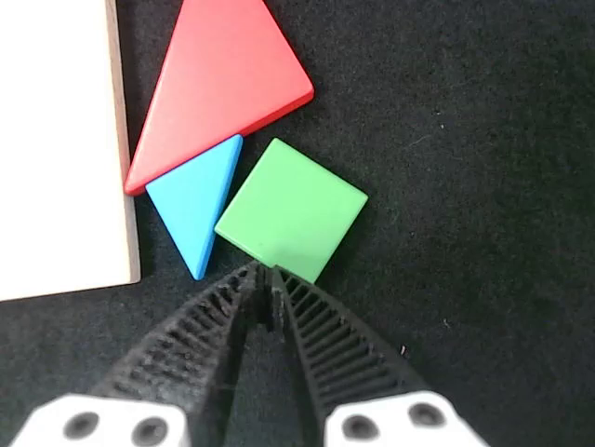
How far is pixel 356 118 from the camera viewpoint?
0.141 metres

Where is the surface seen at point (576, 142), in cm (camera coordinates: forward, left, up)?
(13.9, -9.3, 2.4)

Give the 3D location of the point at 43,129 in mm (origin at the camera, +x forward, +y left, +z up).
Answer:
(134, 78, 27)

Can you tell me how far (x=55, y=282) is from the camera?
12.7 cm

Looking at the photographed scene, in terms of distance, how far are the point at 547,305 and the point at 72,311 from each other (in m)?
0.152

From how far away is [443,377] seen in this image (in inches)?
5.23

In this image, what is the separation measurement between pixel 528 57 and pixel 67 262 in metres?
0.162

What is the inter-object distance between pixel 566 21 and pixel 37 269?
0.189 meters

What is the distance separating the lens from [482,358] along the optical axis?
0.133 meters

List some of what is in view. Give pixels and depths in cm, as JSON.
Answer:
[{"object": "blue triangle", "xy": [196, 199], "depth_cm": 13.0}]

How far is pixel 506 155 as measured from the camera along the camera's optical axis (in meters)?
0.139

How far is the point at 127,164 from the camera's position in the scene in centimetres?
13.6

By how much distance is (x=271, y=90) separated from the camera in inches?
5.22

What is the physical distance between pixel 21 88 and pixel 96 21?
3.2 cm

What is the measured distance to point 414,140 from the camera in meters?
0.140
